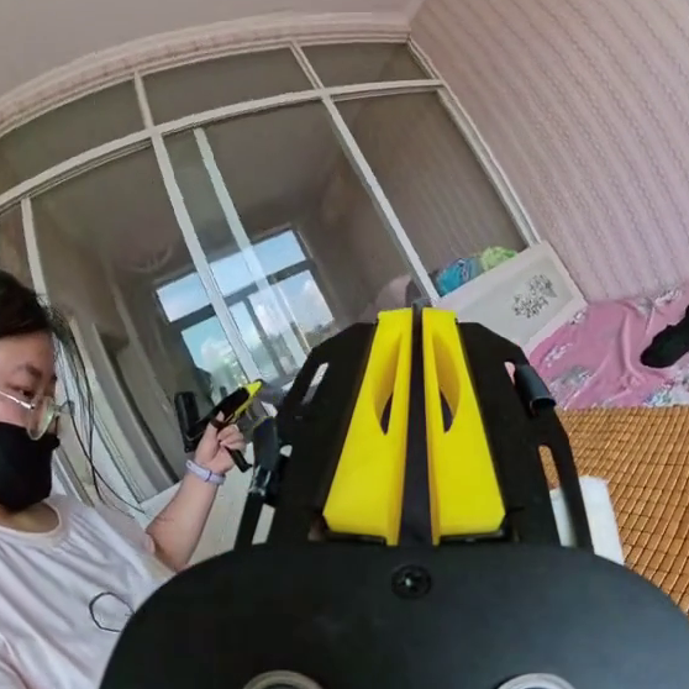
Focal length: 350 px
From the lens, the spot at pixel (674, 315) is about 110 cm away.
Relative to the spot at pixel (158, 422), the spot at pixel (342, 51) is further back by 35 cm.
Taking depth into account, the spot at pixel (674, 315) and the spot at pixel (240, 179) are 227 cm apart.
